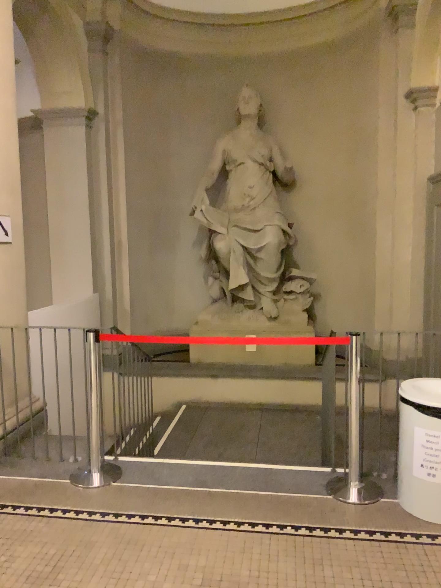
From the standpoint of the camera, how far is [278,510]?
2885mm

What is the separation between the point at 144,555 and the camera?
249cm

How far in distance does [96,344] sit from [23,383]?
1045mm

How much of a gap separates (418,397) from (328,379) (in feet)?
2.48

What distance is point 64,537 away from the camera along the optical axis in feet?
8.66

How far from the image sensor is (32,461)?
11.4 feet

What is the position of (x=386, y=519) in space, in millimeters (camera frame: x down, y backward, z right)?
(1305, -2746, 938)

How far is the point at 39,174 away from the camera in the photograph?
4.43m

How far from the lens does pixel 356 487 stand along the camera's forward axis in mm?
3047

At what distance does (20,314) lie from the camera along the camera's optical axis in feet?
13.3

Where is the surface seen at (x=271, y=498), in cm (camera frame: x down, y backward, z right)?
(130, -301, 32)

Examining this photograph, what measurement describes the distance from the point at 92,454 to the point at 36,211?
87.5 inches

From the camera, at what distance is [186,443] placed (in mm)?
4910

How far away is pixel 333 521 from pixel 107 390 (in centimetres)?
181

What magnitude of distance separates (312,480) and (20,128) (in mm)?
3568

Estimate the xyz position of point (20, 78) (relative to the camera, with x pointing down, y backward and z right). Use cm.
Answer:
(-179, -416, -170)

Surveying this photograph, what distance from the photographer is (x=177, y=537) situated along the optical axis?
2.61 meters
